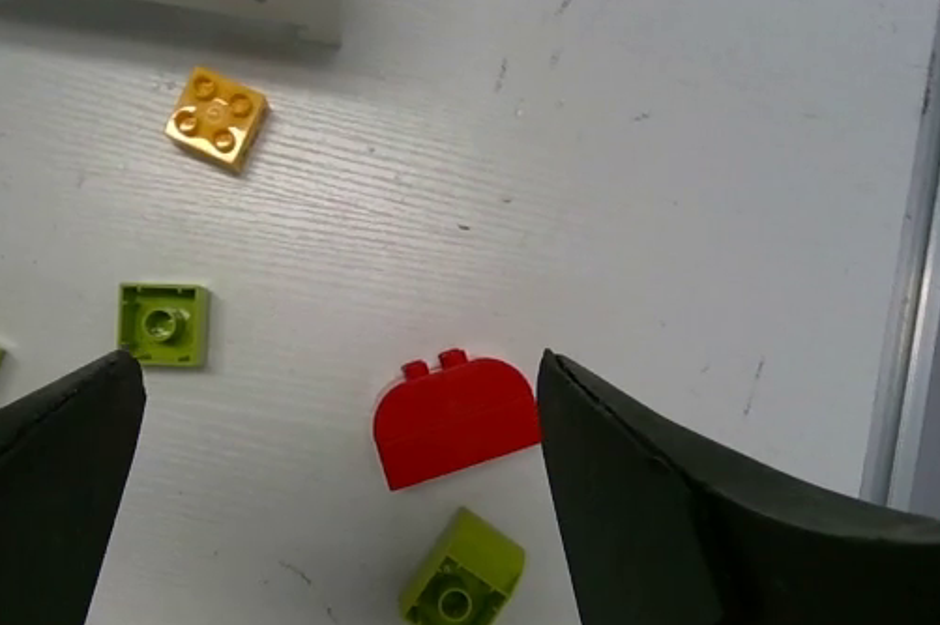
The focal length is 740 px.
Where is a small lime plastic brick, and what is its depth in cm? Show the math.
Location: (163, 315)
Edge pixels: (118, 325), (206, 325)
Span in the image = 206 − 118 = 88 px
Real span ≈ 3.6 cm
Depth = focal length × real span ÷ span in the image = 740 × 3.6 ÷ 88 = 30.3 cm
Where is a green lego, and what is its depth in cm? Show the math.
Location: (470, 571)
Edge pixels: (427, 558), (501, 610)
Span in the image = √((501 − 427)² + (610 − 558)²) = 90 px
Real span ≈ 3.5 cm
Depth = focal length × real span ÷ span in the image = 740 × 3.5 ÷ 90 = 28.8 cm
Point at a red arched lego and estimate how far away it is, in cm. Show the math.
Location: (463, 416)
Edge pixels: (438, 371), (468, 466)
Span in the image = √((468 − 438)² + (466 − 371)²) = 100 px
Real span ≈ 3.8 cm
Depth = focal length × real span ÷ span in the image = 740 × 3.8 ÷ 100 = 28.1 cm
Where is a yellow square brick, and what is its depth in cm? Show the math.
Location: (216, 118)
Edge pixels: (179, 99), (256, 137)
Span in the image = √((256 − 179)² + (137 − 99)²) = 86 px
Real span ≈ 3.4 cm
Depth = focal length × real span ÷ span in the image = 740 × 3.4 ÷ 86 = 29.3 cm
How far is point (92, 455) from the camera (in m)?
0.12
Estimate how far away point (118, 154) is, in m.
0.31
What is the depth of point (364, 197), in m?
0.32
